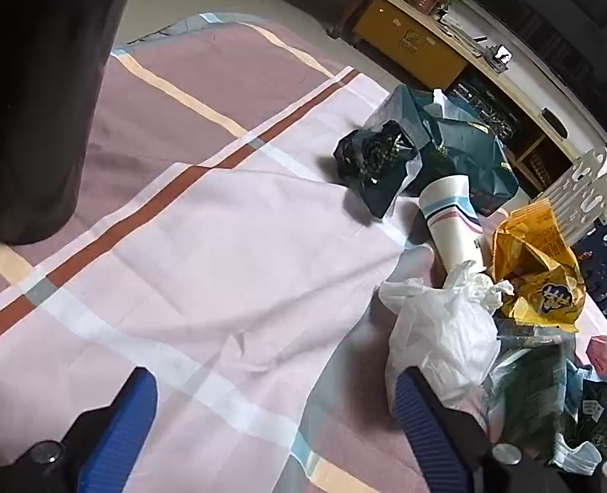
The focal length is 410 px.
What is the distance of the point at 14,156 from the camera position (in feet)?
0.42

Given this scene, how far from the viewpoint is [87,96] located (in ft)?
0.45

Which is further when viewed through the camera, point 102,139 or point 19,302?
point 102,139

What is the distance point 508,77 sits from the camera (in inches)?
83.44

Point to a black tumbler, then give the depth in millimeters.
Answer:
[33, 70], 105 millimeters

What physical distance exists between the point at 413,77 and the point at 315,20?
664 millimetres

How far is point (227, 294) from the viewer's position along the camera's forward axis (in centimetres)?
21.3

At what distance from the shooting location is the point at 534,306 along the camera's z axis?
31.0 centimetres

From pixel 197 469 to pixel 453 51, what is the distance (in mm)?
2228

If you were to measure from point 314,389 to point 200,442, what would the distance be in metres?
0.07

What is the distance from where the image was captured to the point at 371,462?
0.635 feet

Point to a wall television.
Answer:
[592, 18]

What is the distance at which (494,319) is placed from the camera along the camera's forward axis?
11.73 inches

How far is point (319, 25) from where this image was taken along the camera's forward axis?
211.8 centimetres

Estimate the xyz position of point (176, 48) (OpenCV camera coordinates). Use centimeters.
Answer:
(-11.8, -19.2, 34.2)

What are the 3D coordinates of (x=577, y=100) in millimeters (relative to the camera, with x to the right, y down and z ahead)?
(1736, -936, 1996)

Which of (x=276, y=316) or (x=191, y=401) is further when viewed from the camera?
(x=276, y=316)

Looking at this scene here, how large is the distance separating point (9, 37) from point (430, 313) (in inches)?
8.88
